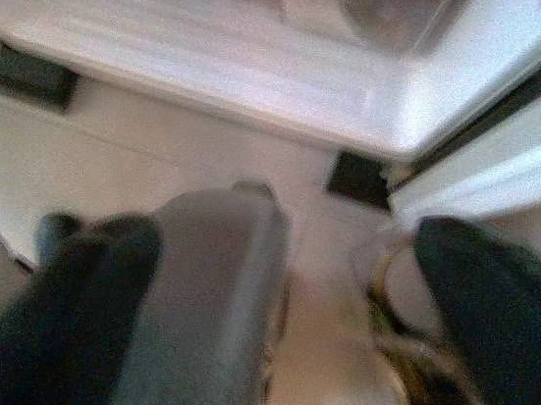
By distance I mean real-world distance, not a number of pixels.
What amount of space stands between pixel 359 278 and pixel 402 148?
0.642ft

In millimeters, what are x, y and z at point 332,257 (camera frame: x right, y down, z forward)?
(88, 78, 567)

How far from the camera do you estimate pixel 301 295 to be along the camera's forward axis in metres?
0.567

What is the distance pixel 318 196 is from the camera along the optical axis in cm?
57.2

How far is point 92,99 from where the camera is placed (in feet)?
2.023

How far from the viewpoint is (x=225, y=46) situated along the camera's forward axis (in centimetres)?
51.3

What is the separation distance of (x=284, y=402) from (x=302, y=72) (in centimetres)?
44.9

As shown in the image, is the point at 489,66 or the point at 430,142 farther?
the point at 430,142

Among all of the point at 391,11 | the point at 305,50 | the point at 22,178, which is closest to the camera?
the point at 391,11

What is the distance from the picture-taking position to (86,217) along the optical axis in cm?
60.2

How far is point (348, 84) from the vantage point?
492 millimetres

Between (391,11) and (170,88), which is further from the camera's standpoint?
(170,88)

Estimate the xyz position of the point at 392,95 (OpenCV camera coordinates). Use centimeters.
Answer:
(14.9, -13.1, 48.3)

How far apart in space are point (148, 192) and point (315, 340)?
12.80 inches

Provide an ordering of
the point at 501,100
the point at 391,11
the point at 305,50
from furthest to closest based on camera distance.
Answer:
the point at 305,50 > the point at 391,11 > the point at 501,100

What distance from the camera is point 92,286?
0.225 ft

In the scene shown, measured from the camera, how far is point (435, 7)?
377mm

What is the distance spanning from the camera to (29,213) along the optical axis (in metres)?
0.609

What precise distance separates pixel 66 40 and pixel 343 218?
45.9cm

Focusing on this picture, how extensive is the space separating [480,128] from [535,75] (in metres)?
0.070

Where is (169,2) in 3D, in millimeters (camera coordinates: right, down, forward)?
(-135, -268, 524)

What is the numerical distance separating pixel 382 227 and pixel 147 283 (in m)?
0.498

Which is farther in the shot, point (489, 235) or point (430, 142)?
point (430, 142)
